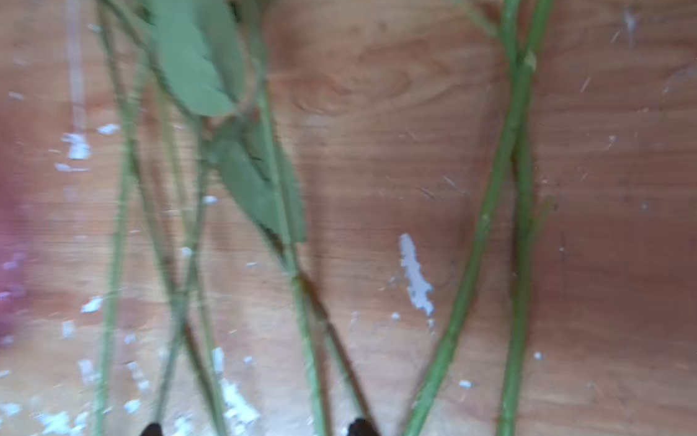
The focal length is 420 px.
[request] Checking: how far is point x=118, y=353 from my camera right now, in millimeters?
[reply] It's about 185 millimeters away.
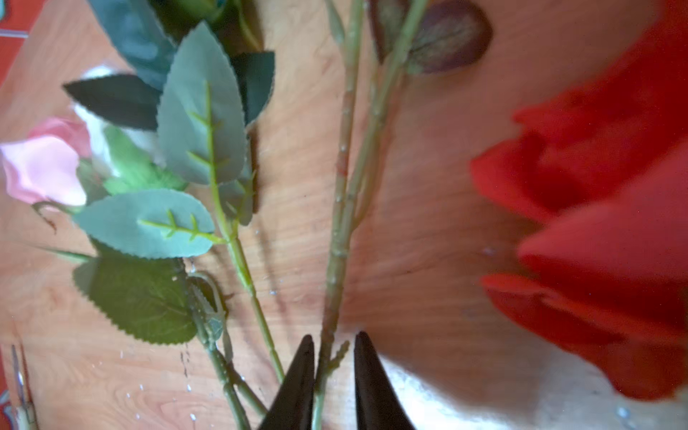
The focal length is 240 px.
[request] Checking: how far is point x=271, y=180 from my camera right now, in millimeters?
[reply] It's about 111 millimeters away.
